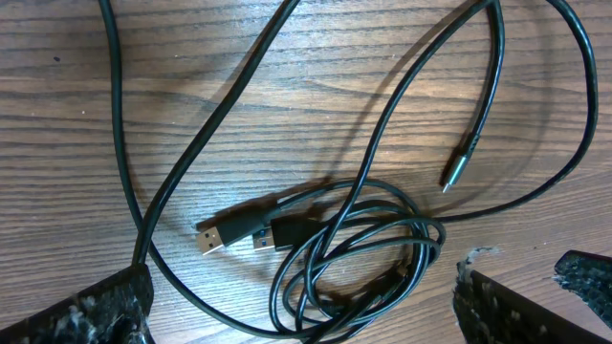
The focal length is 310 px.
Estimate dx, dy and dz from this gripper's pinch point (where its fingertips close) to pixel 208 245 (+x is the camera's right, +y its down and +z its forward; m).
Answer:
(-0.053, 0.006, 0.075)

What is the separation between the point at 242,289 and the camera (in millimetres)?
205

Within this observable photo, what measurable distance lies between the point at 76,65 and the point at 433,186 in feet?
0.69

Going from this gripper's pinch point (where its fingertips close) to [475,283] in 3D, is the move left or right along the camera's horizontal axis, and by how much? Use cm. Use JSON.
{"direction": "right", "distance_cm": 4.8}

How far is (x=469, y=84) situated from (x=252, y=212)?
150 millimetres

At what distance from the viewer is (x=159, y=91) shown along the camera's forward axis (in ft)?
0.47

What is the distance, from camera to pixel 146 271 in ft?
0.31

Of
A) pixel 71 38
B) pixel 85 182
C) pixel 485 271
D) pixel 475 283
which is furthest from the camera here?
pixel 485 271

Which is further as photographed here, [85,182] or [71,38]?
[85,182]

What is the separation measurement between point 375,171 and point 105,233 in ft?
0.51

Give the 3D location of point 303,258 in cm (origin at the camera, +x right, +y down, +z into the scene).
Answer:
(-0.2, 5.7, 20.8)

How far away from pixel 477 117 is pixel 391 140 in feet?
0.20

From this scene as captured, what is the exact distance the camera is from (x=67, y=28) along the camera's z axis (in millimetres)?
124

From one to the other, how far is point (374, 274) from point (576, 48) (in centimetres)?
20.1

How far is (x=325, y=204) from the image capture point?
0.639 ft

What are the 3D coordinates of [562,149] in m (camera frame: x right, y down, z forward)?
(0.193, -0.017, 0.233)

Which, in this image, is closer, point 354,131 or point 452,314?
point 354,131

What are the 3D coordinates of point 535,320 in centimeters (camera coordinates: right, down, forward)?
(4.8, 3.1, 6.4)

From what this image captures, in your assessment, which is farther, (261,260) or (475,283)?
(261,260)

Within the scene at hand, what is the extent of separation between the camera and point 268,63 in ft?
0.49

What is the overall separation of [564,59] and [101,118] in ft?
0.89

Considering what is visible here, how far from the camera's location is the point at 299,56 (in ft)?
0.50

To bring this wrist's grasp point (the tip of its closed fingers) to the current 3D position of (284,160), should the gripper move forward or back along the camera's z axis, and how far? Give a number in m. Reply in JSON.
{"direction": "forward", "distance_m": 0.079}

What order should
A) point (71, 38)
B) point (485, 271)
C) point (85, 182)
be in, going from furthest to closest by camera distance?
1. point (485, 271)
2. point (85, 182)
3. point (71, 38)

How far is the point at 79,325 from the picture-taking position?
0.07 m

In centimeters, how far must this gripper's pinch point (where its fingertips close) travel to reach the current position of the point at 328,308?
13.4

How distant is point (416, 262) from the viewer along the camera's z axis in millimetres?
215
